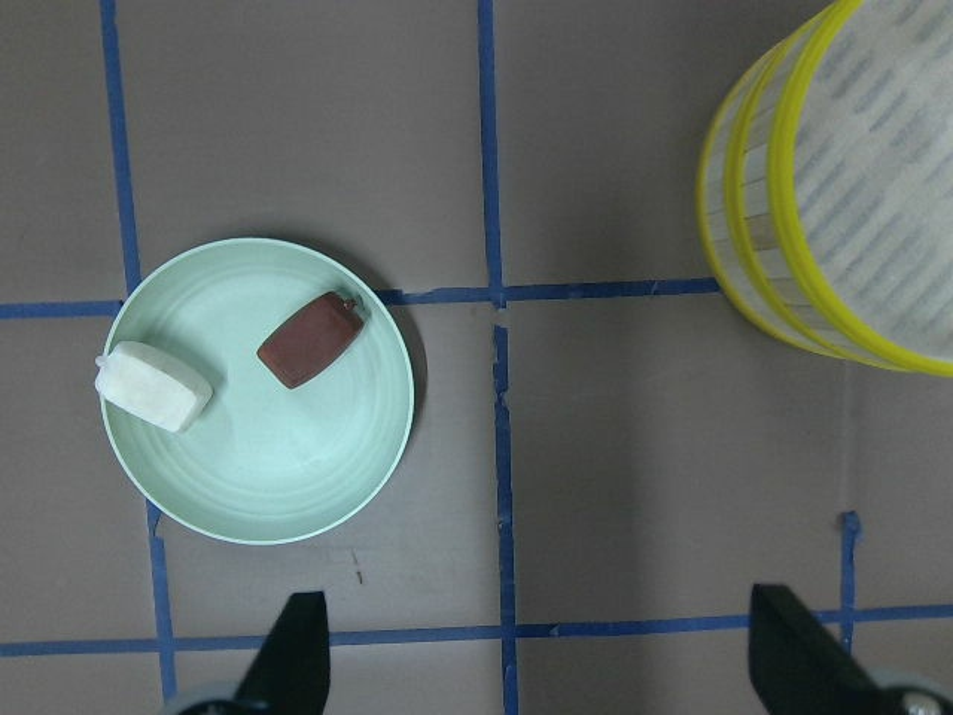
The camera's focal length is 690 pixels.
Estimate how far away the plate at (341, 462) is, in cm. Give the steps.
Physical size ~ 19.9 cm
Edges: (114, 320), (397, 462)
Apparent size = sqrt((397 - 114)**2 + (462 - 320)**2) = 317 px
Distance = focal length * physical size / apparent size = 690 * 19.9 / 317 = 43.3 cm
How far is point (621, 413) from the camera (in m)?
0.475
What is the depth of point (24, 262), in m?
0.457
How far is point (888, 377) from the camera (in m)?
0.475
